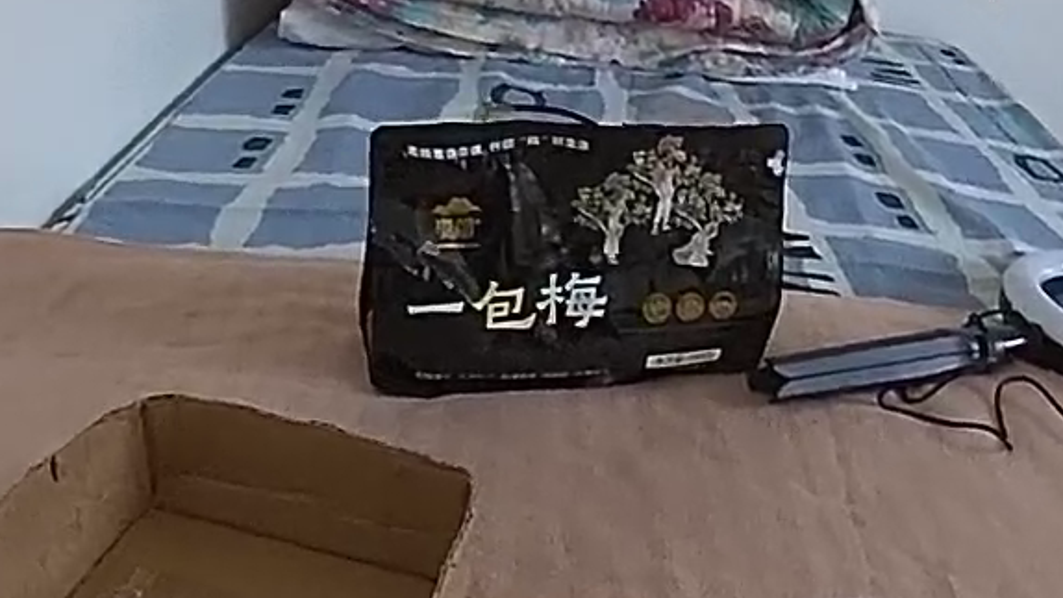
how big is the black snack bag at 532,252 lengthwise
(Unit: cm) Digits only.
23.9
The black snack bag at 532,252 less wide than 40 centimetres?
yes
